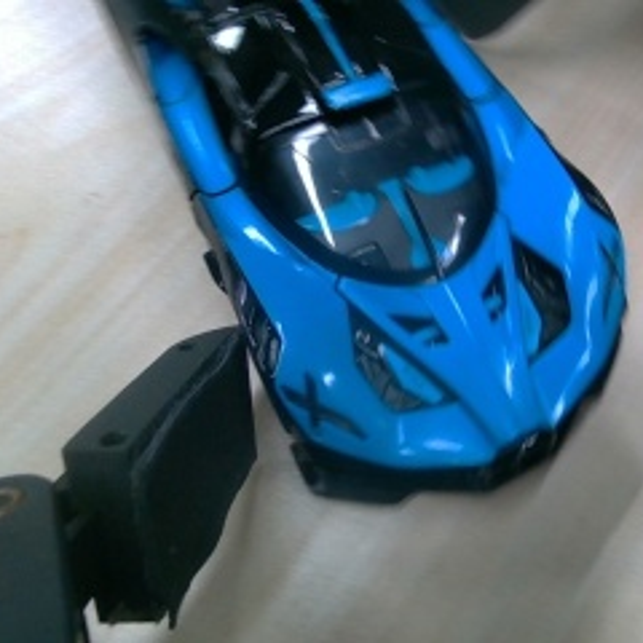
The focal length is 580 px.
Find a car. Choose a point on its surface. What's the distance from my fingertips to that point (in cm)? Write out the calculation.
Where the fingertips would meet: at (459, 360), depth: about 11.4 cm
Car: at (416, 255), depth: about 8.5 cm
Ahead = object depth - fingertip depth = 8.5 - 11.4 = -2.9 cm
Right of the fingertips: about -0.9 cm
Down from the fingertips: about -1.7 cm
Straight-line distance = sqrt(ahead^2 + right^2 + down^2) = sqrt((-2.9)^2 + (-0.9)^2 + (-1.7)^2) = 3.5 cm
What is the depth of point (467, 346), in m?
0.082
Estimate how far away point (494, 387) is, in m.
0.081
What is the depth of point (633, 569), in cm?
10.3
